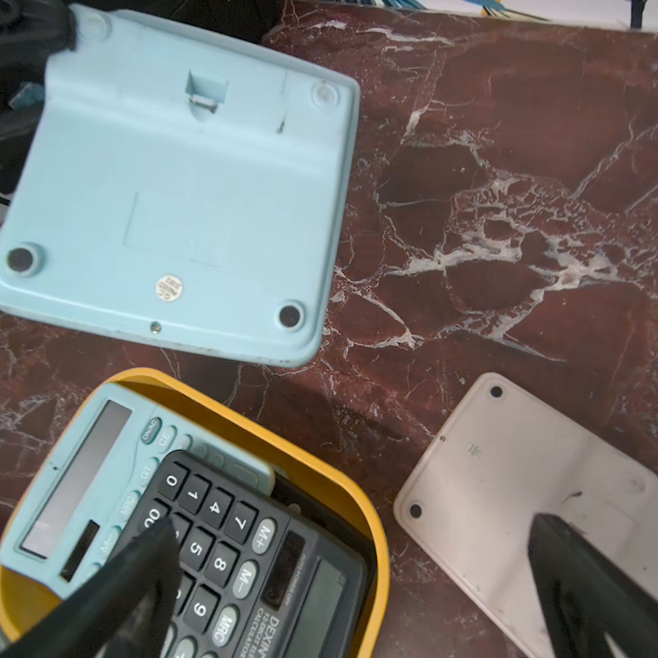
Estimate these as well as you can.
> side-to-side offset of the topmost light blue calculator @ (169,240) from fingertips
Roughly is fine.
Roughly 0.07 m left.
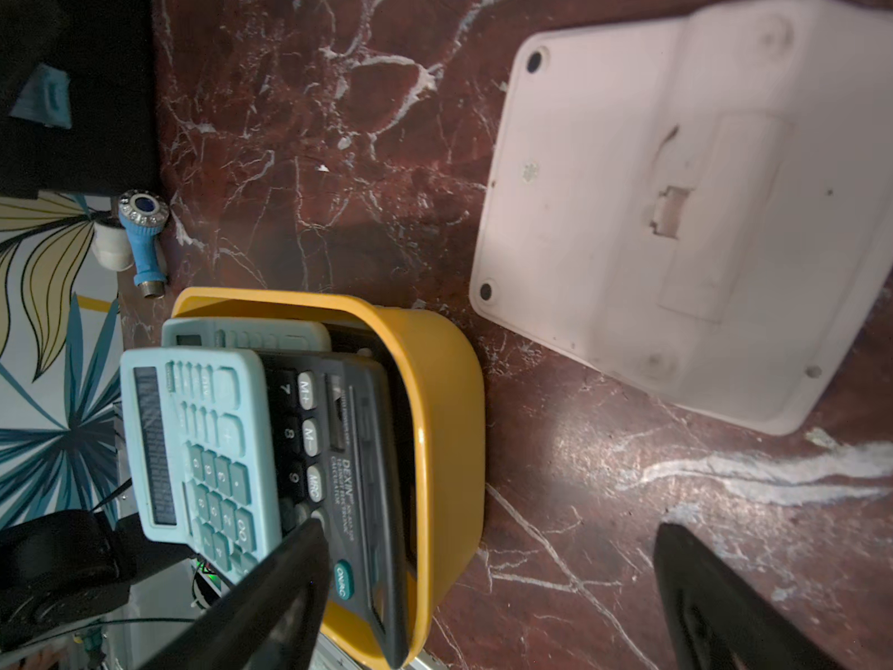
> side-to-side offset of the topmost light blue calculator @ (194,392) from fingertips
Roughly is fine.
Roughly 0.16 m left.
